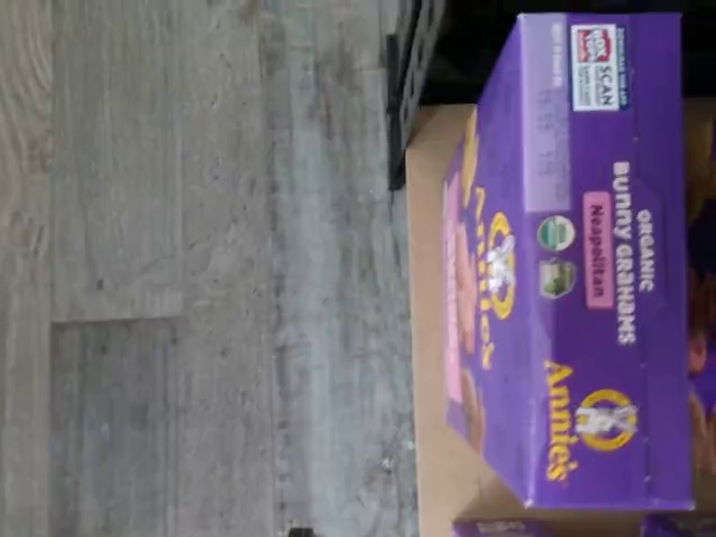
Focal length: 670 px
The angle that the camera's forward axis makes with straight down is 9°.
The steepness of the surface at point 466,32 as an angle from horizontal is 76°.
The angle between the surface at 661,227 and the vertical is 89°.
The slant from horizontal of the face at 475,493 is 3°.
